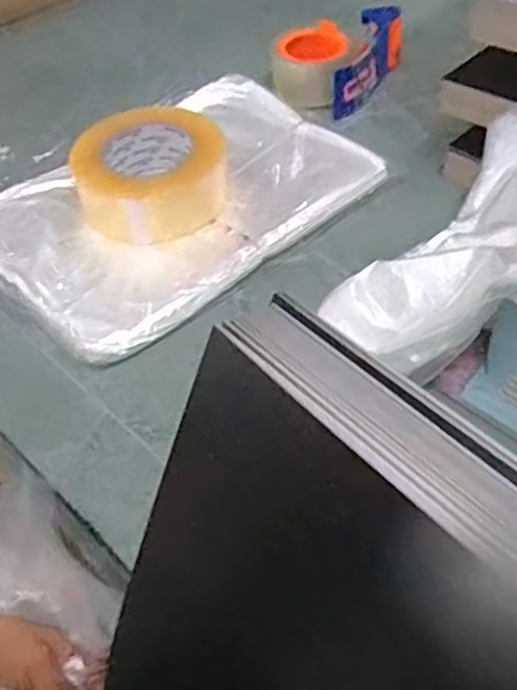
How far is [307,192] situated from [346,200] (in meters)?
0.038

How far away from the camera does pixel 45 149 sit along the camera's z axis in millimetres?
752

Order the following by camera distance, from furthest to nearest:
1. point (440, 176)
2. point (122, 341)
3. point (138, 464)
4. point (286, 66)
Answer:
point (286, 66) → point (440, 176) → point (122, 341) → point (138, 464)

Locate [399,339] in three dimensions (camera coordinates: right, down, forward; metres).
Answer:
(0.096, -0.003, 0.468)

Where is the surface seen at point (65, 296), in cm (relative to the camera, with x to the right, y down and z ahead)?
(-15.8, -3.9, 56.4)

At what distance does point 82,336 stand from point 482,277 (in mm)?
298

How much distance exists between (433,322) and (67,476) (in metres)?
0.270

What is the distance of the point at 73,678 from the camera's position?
18.95 inches

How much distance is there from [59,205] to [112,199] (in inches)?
3.30

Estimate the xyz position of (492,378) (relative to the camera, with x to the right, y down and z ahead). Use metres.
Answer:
(0.161, 0.023, 0.472)

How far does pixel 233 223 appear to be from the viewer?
606 millimetres

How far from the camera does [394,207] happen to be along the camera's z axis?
0.635 metres

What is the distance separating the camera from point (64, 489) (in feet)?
1.562

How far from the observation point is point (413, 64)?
2.968 feet

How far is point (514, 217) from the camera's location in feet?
1.570

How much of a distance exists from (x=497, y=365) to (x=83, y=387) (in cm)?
30.1

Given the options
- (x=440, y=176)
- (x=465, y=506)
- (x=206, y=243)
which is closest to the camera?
(x=465, y=506)

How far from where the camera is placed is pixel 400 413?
0.275 metres

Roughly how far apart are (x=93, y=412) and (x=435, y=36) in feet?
2.292

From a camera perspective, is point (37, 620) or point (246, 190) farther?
point (246, 190)

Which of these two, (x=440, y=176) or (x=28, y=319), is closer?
(x=28, y=319)

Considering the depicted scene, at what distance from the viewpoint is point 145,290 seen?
1.851ft

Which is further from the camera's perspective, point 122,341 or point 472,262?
point 122,341
